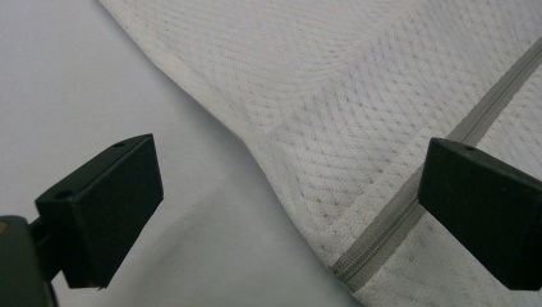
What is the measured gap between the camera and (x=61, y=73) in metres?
0.157

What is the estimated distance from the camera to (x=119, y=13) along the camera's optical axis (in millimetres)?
182

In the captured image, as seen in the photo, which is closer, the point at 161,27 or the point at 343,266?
the point at 343,266

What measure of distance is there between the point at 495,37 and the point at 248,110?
0.544 feet

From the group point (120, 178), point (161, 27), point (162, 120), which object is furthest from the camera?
point (161, 27)

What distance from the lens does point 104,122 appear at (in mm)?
141

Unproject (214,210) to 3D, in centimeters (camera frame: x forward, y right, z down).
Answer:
(12.1, -2.5, 2.5)

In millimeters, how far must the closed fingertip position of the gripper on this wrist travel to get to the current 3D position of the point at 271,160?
22

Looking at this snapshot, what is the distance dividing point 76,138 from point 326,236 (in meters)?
0.129

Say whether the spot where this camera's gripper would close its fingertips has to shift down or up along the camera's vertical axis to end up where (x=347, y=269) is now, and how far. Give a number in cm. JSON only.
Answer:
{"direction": "down", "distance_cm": 4.4}

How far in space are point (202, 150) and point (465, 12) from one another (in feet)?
0.643

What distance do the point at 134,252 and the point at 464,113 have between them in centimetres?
17.6

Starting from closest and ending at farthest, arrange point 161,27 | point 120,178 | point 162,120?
point 120,178 < point 162,120 < point 161,27

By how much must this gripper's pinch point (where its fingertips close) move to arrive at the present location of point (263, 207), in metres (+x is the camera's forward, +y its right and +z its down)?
(0.010, -0.013, 0.022)

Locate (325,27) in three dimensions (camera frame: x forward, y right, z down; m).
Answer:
(0.175, 0.034, -0.080)

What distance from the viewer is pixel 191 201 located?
12.2 centimetres

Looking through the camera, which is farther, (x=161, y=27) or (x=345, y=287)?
(x=161, y=27)

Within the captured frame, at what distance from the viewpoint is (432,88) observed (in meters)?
0.156

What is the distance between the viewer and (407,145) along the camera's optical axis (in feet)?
0.453

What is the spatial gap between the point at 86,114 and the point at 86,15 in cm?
8.3

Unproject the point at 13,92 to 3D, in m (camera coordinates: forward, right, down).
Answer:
(0.150, -0.140, -0.033)

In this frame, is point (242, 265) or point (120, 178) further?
point (242, 265)

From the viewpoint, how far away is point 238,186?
0.126 metres

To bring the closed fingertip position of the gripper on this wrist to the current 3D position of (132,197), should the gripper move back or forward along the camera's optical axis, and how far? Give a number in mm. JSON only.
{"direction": "back", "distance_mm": 35}

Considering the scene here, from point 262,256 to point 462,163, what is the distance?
3.05 inches

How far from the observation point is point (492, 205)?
0.068 m

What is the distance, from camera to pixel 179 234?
11.6cm
